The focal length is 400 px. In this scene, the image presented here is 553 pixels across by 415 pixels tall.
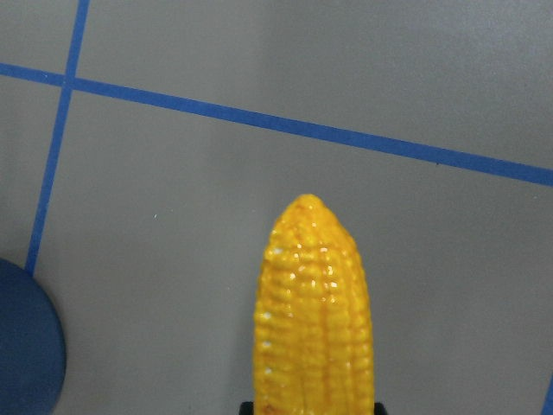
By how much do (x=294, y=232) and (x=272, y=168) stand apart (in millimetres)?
161

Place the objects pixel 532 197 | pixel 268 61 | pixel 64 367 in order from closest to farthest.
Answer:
pixel 532 197 < pixel 268 61 < pixel 64 367

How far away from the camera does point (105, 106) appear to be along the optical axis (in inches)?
12.63

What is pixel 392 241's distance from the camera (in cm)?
27.1

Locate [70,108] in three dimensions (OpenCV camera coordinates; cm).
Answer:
(-17.0, -8.1, 32.8)

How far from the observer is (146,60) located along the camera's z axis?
1.024ft

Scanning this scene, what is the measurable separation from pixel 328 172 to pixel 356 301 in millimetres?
164

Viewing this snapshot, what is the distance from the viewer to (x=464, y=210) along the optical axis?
0.855ft

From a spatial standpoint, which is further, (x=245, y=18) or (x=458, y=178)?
(x=245, y=18)

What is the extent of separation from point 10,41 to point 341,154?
0.30 meters

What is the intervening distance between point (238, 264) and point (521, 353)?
0.20 m

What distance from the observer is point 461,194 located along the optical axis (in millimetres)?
261

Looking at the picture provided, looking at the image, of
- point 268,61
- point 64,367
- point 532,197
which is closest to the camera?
point 532,197

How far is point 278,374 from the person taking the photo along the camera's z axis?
4.72 inches

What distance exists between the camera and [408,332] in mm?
270

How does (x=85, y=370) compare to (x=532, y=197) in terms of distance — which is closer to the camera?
(x=532, y=197)

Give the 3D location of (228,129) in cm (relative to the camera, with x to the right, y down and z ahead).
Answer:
(-3.6, -5.7, 29.7)

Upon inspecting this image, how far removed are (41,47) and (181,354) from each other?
28.0 cm

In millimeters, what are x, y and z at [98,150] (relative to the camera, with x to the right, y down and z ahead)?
(-145, -45, 323)

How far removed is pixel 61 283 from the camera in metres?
0.33

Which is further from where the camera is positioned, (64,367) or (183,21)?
(64,367)

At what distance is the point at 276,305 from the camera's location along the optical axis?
0.12m

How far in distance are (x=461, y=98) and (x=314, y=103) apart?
9.6 cm
